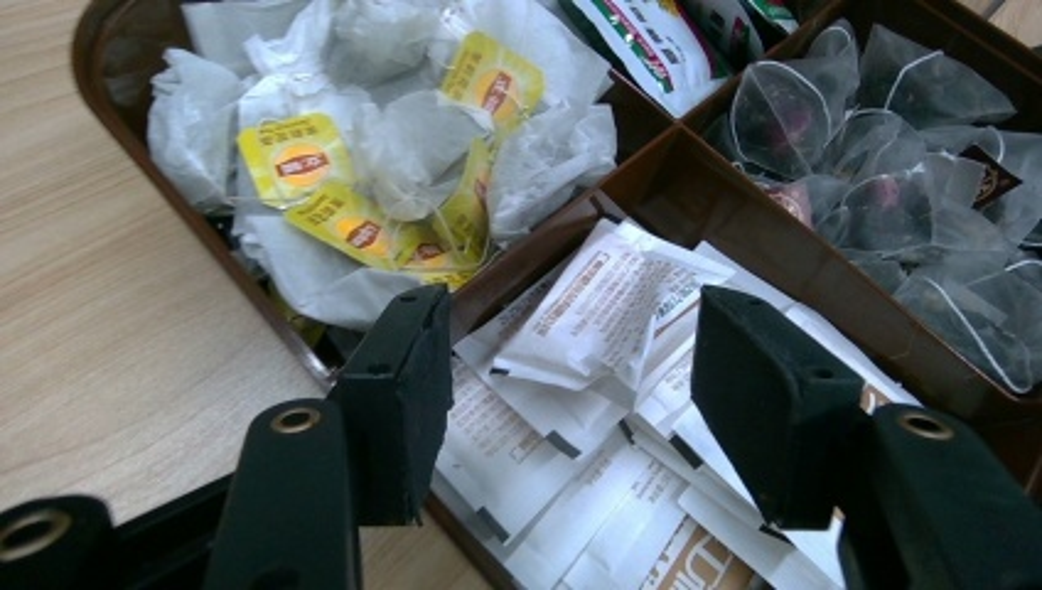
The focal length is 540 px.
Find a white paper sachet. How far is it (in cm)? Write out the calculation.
Location: (618, 308)
Edges: (561, 280), (664, 360)
Span in pixels = sqrt((664 - 561)^2 + (360 - 280)^2) = 130 px
Real span: about 3.7 cm
Distance from the camera = focal length * real span / span in pixels = 540 * 3.7 / 130 = 15.4 cm
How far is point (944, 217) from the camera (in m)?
0.17
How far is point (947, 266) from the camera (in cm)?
17.0
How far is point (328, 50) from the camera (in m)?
0.17
